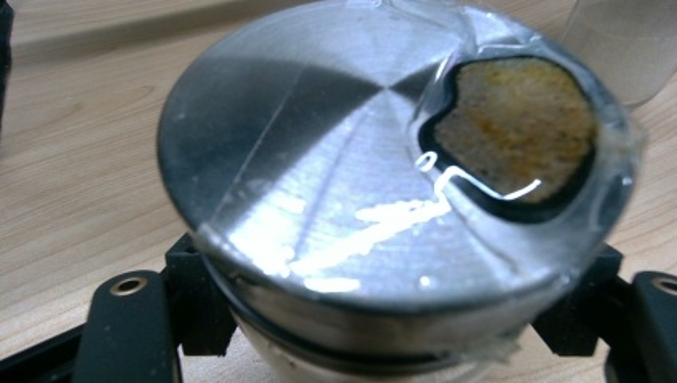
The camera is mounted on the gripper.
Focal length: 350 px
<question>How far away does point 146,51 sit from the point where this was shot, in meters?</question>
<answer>It's about 0.22 m away.</answer>
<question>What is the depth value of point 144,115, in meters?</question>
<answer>Roughly 0.18 m.</answer>
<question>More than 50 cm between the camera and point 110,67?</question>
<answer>nope</answer>
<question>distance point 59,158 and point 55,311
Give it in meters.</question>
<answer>Approximately 0.08 m.</answer>
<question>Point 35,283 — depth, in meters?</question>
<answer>0.12 m, roughly.</answer>
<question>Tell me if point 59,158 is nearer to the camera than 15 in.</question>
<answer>yep</answer>
